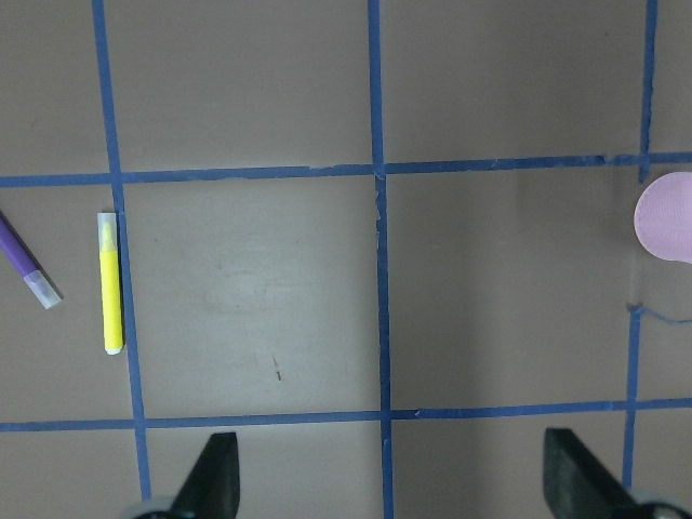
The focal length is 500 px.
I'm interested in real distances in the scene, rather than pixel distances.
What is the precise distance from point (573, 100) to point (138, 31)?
0.391 metres

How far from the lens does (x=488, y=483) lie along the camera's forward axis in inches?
20.02

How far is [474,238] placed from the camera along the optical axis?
0.470 m

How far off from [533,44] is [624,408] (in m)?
0.358

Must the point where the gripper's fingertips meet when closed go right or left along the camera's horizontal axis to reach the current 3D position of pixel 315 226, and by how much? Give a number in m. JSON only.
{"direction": "left", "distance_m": 0.044}

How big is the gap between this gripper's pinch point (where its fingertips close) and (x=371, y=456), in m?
0.370

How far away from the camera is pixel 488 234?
0.469 meters

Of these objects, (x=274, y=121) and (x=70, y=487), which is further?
(x=70, y=487)

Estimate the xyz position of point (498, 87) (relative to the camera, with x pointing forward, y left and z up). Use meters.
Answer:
(0.448, -0.134, 0.156)

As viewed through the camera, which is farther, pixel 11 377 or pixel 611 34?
pixel 11 377

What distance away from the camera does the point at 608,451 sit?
1.648 feet

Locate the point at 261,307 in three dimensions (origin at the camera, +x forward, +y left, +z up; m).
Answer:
(0.479, 0.084, -0.044)

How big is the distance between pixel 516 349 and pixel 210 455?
41.0 centimetres

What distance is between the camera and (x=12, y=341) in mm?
483

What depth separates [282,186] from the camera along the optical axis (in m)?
0.461

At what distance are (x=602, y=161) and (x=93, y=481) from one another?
1.920 feet

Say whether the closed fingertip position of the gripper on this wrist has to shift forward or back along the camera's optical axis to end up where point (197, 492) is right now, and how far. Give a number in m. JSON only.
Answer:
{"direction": "back", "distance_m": 0.047}

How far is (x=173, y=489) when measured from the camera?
509mm

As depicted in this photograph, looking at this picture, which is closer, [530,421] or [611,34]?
[611,34]

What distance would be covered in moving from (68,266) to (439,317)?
0.354 metres

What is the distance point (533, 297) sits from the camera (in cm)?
47.9

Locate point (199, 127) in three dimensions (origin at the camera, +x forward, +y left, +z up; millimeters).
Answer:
(453, 135, 122)

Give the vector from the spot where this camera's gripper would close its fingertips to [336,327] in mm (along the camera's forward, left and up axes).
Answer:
(322, 24, -6)

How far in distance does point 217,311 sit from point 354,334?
0.132m

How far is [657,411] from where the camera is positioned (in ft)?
1.628
